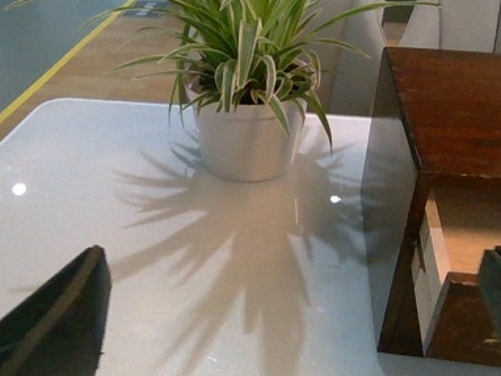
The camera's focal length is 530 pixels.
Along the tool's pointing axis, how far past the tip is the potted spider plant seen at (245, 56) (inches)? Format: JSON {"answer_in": 16.6}
